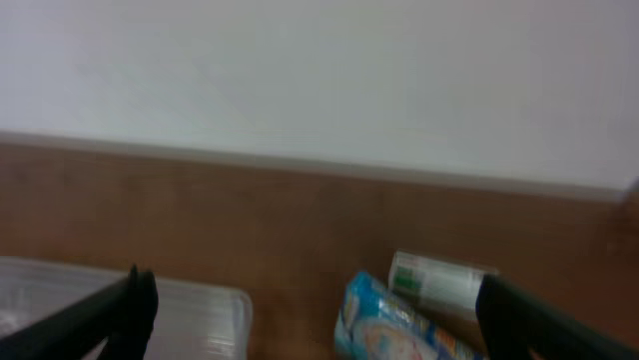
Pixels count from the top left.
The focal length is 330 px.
The approach depth from the fingertips to the blue package is about 139 millimetres.
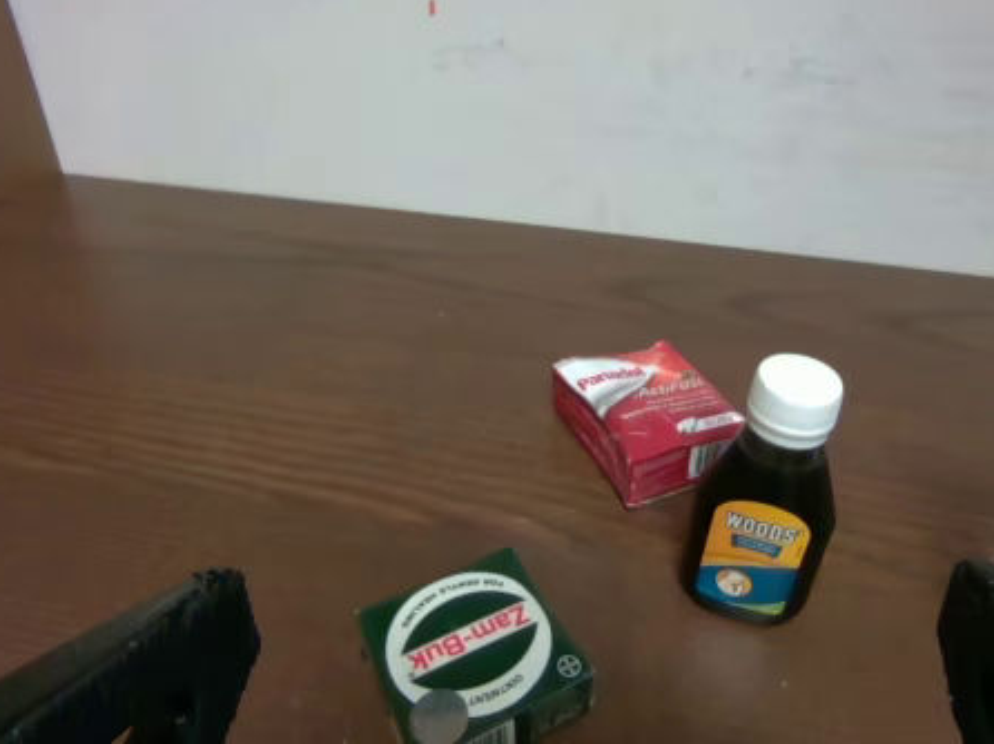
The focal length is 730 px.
The approach depth from the fingertips to the red-and-white packet is about 222 millimetres.
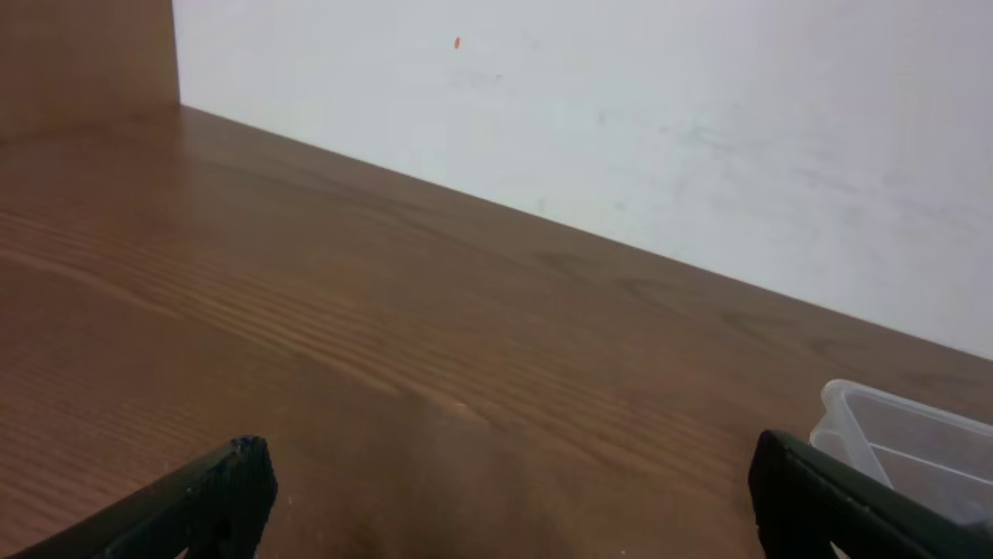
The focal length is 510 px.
The approach depth from the fingertips to the container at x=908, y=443 is about 144 millimetres.
